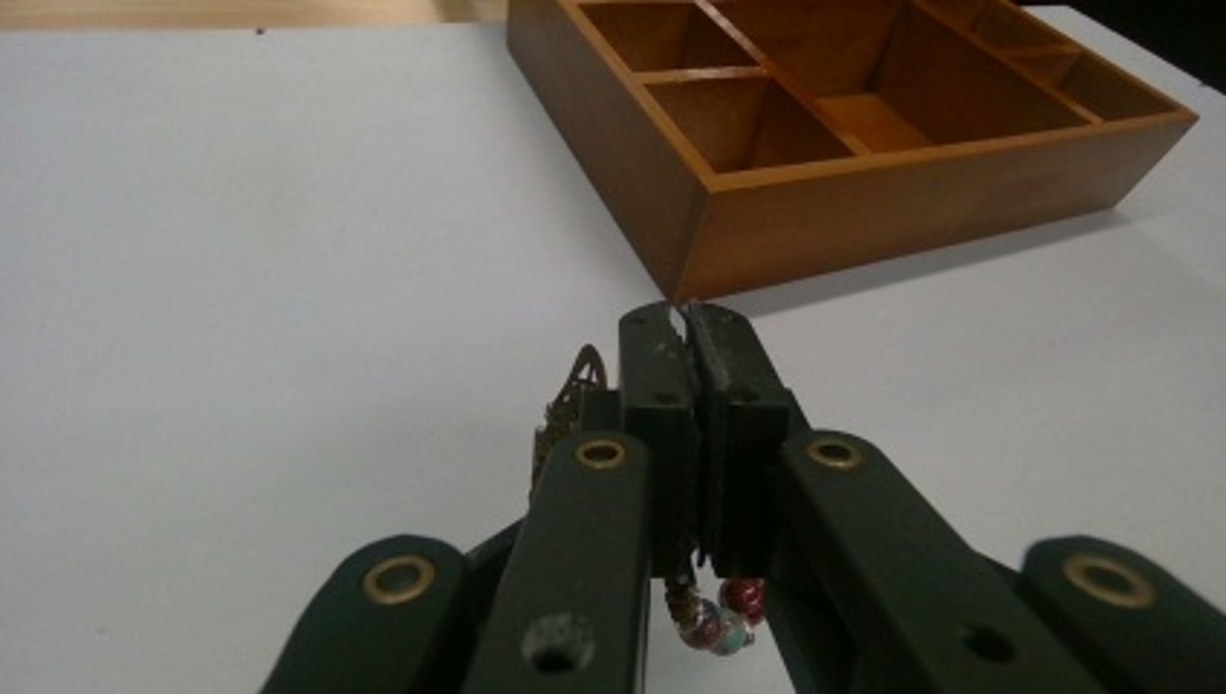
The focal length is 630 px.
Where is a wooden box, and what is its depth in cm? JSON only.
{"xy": [805, 137], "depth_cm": 22.9}
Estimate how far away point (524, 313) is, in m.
0.21
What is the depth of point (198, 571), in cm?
14.3
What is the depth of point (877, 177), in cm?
21.1
